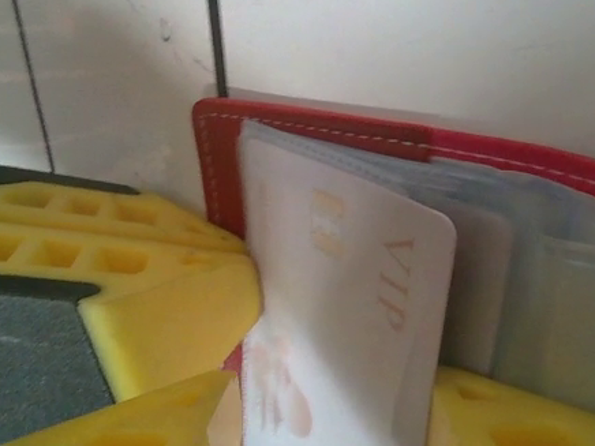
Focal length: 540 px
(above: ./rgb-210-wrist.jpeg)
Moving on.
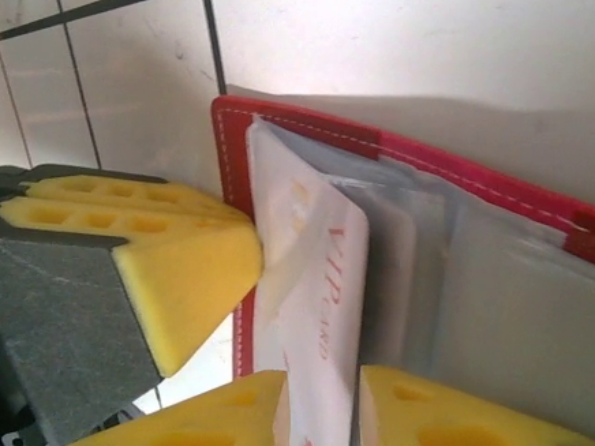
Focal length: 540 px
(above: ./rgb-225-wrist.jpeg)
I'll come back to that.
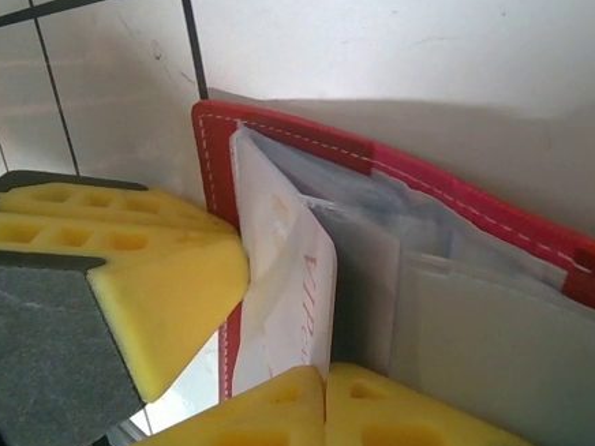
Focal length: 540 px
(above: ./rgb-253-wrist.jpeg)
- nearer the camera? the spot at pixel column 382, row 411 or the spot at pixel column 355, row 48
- The spot at pixel column 382, row 411
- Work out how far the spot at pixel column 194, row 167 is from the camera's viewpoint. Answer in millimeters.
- 151 mm
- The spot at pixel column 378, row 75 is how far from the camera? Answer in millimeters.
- 95 mm
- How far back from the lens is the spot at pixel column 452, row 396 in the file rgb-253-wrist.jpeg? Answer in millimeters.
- 92 mm
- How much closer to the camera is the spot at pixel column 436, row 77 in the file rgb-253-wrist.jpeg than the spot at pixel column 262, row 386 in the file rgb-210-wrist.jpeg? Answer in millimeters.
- 41 mm
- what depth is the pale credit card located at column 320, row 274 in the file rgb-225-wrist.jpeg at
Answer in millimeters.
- 114 mm
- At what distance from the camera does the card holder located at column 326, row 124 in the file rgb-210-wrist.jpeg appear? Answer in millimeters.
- 98 mm
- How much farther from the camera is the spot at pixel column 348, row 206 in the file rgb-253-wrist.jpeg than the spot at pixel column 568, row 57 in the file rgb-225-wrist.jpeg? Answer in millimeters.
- 23 mm
